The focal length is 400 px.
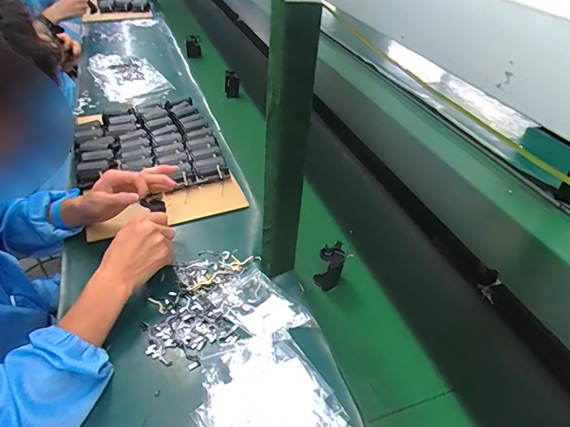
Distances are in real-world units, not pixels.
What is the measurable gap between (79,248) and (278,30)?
1.744 feet

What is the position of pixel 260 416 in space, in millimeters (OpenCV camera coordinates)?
(-29, 243, 479)

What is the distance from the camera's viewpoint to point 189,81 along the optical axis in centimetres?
112.1

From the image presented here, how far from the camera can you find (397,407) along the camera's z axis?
1.694 feet

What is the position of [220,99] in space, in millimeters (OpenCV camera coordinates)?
(-189, -336, 1172)

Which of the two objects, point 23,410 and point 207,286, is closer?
point 23,410

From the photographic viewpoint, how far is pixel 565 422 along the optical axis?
2.001ft

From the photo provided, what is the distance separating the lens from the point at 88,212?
654 mm

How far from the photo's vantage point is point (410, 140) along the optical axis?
41.13 inches

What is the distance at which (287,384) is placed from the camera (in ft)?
1.676

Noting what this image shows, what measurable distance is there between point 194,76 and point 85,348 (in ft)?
2.848

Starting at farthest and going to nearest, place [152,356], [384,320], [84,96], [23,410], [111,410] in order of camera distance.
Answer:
1. [84,96]
2. [384,320]
3. [152,356]
4. [111,410]
5. [23,410]

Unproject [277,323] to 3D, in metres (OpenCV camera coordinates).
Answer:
(-0.011, 0.161, 0.581)

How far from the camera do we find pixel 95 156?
83.4 cm

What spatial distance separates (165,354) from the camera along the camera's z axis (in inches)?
21.45

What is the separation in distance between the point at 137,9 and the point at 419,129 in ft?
4.064

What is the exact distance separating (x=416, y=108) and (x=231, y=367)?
36.86 inches

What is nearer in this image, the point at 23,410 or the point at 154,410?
the point at 23,410

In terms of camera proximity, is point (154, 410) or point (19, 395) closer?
point (19, 395)

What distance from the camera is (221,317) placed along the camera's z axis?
1.929 ft

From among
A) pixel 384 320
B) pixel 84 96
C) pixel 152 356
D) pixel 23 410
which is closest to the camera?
pixel 23 410

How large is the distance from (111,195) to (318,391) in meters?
0.428

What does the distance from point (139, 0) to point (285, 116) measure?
154.1 centimetres
